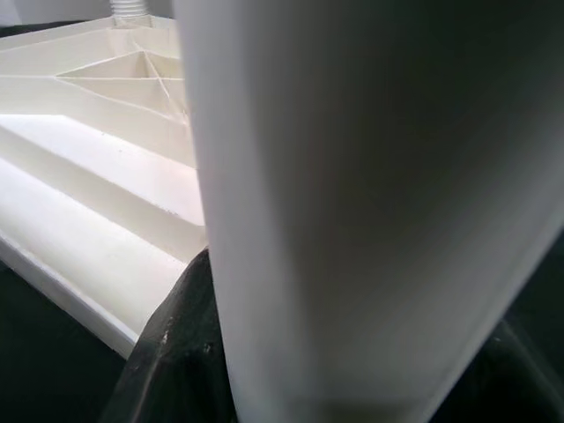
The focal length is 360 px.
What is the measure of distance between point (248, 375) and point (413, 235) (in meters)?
0.037

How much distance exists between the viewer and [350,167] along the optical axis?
49 millimetres

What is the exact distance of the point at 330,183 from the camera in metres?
0.051

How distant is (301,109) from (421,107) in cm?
1.5

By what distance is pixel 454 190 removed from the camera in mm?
51

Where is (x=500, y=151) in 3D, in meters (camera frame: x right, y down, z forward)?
(0.030, -0.008, 0.050)

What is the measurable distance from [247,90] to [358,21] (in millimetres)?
16

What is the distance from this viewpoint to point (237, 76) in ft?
0.148

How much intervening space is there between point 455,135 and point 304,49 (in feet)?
0.075

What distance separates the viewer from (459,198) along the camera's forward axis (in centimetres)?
5.2

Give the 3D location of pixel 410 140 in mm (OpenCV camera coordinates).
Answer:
(17, -9, 47)

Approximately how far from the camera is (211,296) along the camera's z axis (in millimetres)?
64

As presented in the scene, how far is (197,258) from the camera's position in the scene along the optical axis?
7.3 centimetres

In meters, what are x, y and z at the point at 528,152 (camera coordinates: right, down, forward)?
(0.035, -0.008, 0.051)

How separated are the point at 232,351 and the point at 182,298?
1.3 centimetres

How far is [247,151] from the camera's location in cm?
5.3

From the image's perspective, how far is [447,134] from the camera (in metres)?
0.047
